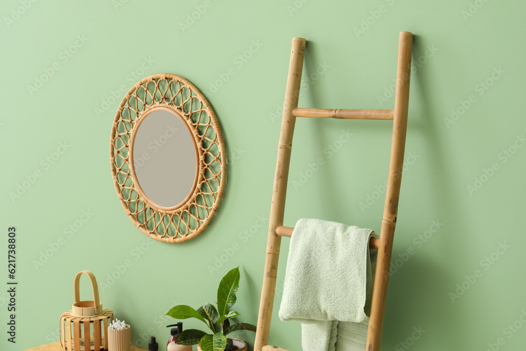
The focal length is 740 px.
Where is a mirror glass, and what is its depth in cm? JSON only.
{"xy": [165, 158], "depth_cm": 240.9}
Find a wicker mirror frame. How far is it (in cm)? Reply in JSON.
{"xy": [204, 148], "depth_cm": 231.7}
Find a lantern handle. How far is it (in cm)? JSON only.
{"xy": [92, 286], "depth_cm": 248.3}
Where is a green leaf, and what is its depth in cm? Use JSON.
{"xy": [228, 291], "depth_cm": 219.3}
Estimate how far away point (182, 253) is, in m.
2.400
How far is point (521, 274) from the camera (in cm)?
183.5
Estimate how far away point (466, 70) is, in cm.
187.3
